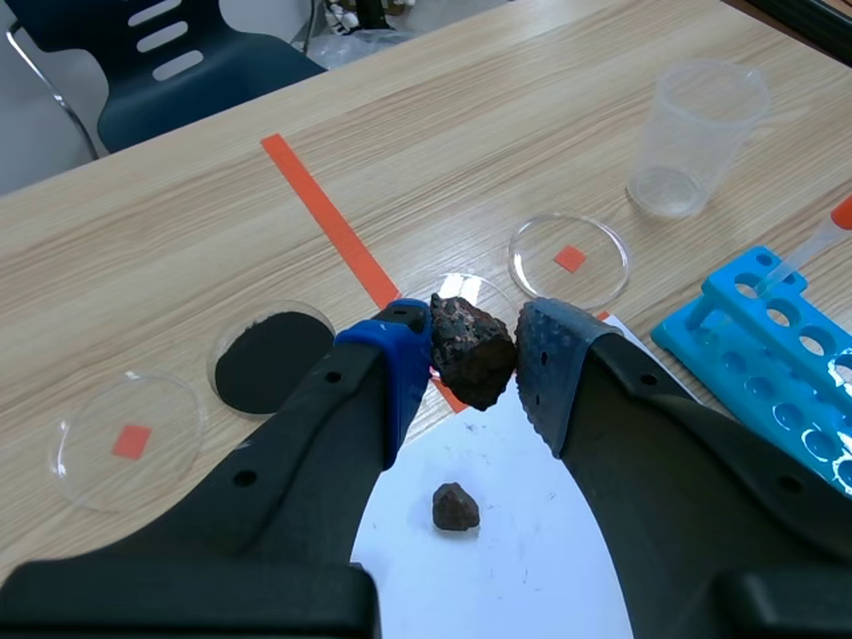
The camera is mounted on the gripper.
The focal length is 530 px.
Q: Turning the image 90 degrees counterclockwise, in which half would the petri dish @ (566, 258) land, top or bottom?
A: Top.
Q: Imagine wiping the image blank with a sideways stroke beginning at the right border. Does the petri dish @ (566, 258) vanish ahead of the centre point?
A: Yes.
